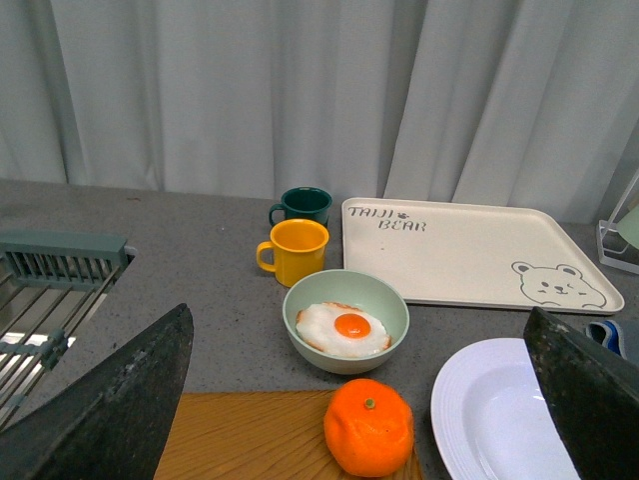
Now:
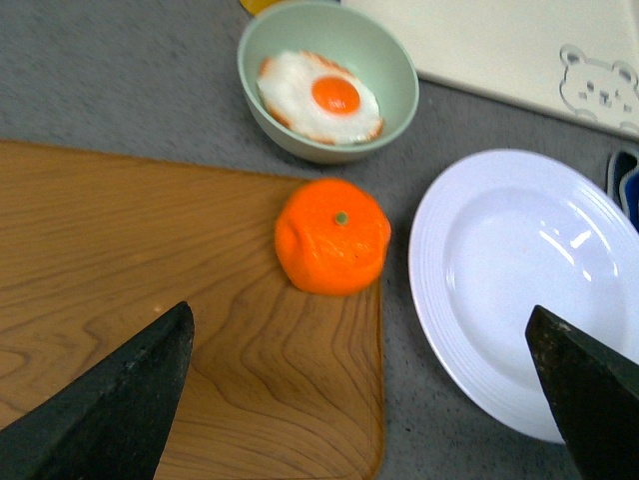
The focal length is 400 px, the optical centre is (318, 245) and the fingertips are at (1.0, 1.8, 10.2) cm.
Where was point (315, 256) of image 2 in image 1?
[356, 435]
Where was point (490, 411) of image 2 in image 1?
out of view
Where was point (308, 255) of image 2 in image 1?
[350, 435]
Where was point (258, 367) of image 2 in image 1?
out of view
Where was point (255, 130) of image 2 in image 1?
[298, 361]
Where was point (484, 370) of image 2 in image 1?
out of view
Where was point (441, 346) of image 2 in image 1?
out of view
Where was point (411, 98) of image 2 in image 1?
[404, 317]
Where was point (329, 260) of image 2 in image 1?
[368, 437]
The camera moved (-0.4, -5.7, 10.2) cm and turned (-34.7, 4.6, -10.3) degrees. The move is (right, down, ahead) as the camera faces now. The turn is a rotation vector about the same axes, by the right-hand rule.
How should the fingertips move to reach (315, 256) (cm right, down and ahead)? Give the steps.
Same point in image 1: (356, 435)
Lens distortion: small
Without the rotation = (356, 435) rotated by (34.7, -4.6, 10.3) degrees = (311, 181)
Disparity in y = 181 - 256 = -75 px
Pixels from centre = 181 - 245 = -64 px
Depth = (focal length * move down - pixels from centre * move ahead) / disparity = (400 * (-5.7) - (-64) * 10.2) / (-75) = (-2280 - (-652.8)) / (-75) = -1627.2 / (-75) = 21.7 cm
Right of the camera = (x - centre x) * depth / focal length = (315 - 318) * 21.7 / 400 = -0.2 cm
Down from the camera = (y - centre y) * depth / focal length = (256 - 245) * 21.7 / 400 = 0.6 cm
From the fingertips = (right, down, depth) - fingertips = (-0.2, 0.6, 21.7) - (1.0, 1.8, 10.2) = (-1.2, -1.2, 11.5) cm
Is that point where the fingertips would close? no
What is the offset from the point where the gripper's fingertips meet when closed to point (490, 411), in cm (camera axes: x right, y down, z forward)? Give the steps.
Same point in image 1: out of view, so can't triangulate
Depth ~ 25.1 cm
Right of the camera = (x - centre x) * depth / focal length = (490 - 318) * 25.1 / 400 = 10.8 cm
Down from the camera = (y - centre y) * depth / focal length = (411 - 245) * 25.1 / 400 = 10.4 cm
From the fingertips = (right, down, depth) - fingertips = (10.8, 10.4, 25.1) - (1.0, 1.8, 10.2) = (9.8, 8.6, 14.9) cm
Is that point where the fingertips would close? no
